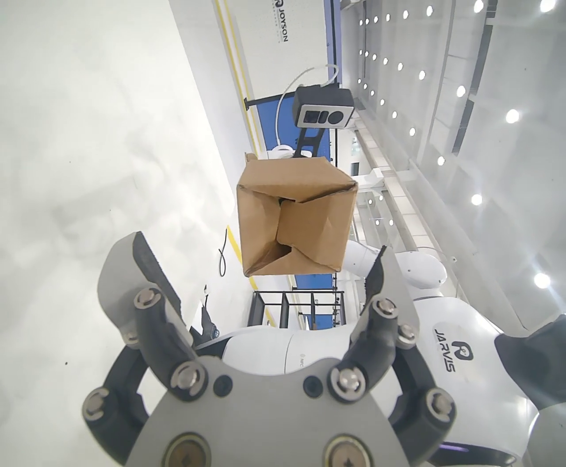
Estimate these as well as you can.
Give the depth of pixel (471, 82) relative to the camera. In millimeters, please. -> 3373 millimeters
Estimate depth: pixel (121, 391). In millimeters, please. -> 63 millimeters
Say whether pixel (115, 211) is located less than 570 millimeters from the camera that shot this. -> yep
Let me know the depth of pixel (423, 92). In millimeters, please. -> 4426 millimeters
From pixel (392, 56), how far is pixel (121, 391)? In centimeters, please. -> 758.6 centimeters
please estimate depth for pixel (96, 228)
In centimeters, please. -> 26.7 centimeters
